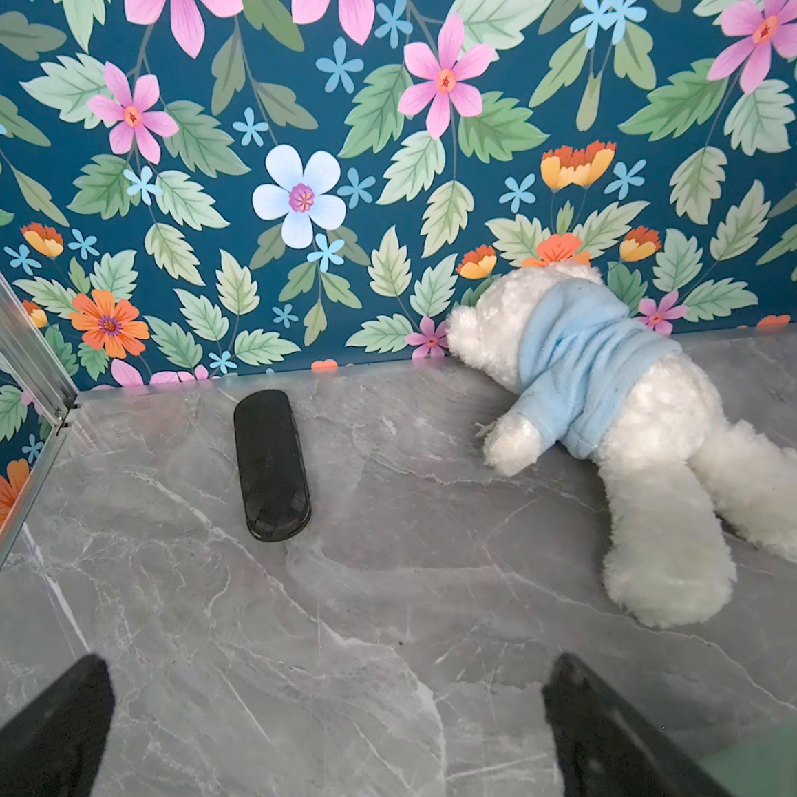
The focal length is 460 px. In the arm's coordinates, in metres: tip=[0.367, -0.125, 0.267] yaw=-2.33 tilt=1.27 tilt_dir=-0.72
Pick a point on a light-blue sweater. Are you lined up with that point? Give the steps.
Light-blue sweater: pixel (589, 351)
Spot straight below the gripper: below the picture
Gap right in the picture: about 0.185 m
Gap up in the picture: about 0.258 m
Picture right, in the arm's axes = (cos(yaw), sin(yaw)) = (cos(-2.33), sin(-2.33)) = (-0.688, -0.725)
Picture up, in the arm's axes = (-sin(yaw), cos(yaw)) = (0.725, -0.688)
Move = gap right * picture right + gap up * picture up = 0.185 * (-0.688, -0.725) + 0.258 * (0.725, -0.688) = (0.060, -0.312) m
New position = tip + move = (0.367, -0.125) + (0.060, -0.312) = (0.427, -0.437) m
Distance to move = sqrt(0.060^2 + (-0.312)^2) = 0.318 m
Lined up (within 0.02 m)? 0.318 >= 0.02, so no
